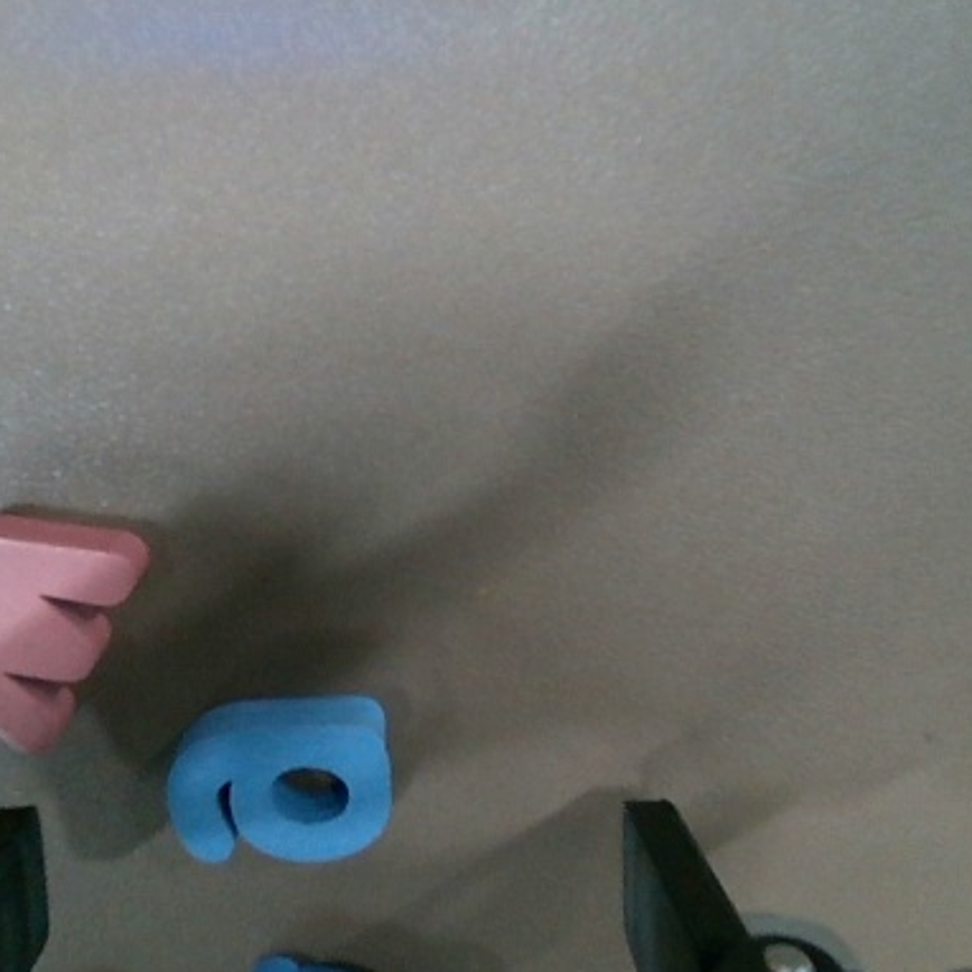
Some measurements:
(1) If the gripper drifted off the pink letter near (24, 632) and ended up over the blue letter near (250, 759), which way did it drift, right or left?
Solution: right
(2) If the pink letter near (24, 632) and the blue letter near (250, 759) were swept leftward together in the camera's view, which of the pink letter near (24, 632) or the blue letter near (250, 759) would be at the back, liable to be bumped from behind?
Solution: the blue letter
